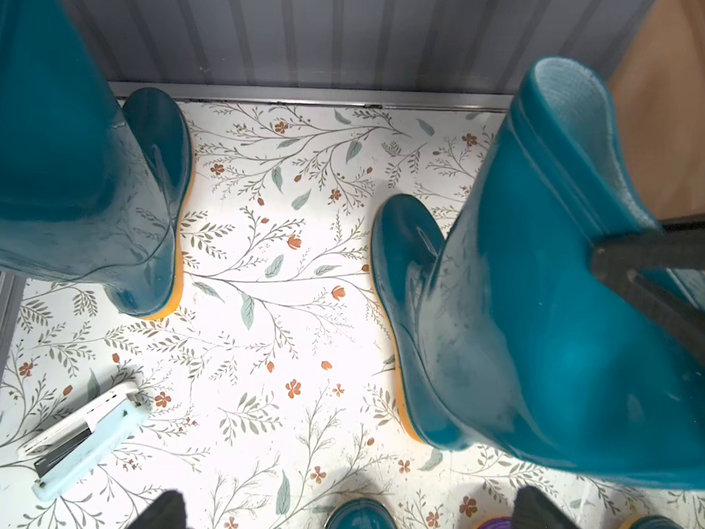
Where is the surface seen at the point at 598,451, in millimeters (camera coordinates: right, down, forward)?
(103, 74, 161)

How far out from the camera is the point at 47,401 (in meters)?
0.36

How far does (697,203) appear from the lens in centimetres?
21.5

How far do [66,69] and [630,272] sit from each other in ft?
0.95

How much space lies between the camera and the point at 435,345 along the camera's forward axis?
26.7cm

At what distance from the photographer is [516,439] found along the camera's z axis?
202 mm

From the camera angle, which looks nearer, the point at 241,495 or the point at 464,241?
the point at 464,241

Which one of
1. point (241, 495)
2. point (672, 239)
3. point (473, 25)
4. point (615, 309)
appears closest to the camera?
point (672, 239)

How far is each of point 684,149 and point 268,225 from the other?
1.165 feet

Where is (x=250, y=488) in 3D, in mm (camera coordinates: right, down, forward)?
(-95, 195, 350)

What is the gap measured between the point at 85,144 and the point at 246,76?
0.34 meters

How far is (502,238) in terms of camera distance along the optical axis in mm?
184

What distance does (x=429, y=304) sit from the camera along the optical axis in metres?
0.27

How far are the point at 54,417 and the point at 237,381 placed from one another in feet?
0.57

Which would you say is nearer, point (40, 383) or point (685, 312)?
point (685, 312)

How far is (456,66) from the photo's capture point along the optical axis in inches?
20.18

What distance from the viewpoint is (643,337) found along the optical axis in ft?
0.48

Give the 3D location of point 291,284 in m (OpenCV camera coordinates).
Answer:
(-0.066, 0.021, 0.418)

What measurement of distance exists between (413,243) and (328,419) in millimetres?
181

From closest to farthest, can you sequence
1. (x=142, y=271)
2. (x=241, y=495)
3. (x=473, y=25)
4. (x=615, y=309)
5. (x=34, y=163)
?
(x=615, y=309)
(x=34, y=163)
(x=142, y=271)
(x=241, y=495)
(x=473, y=25)

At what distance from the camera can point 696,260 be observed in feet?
0.40

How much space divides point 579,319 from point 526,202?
5.1 cm

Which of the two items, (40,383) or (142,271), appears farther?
(40,383)
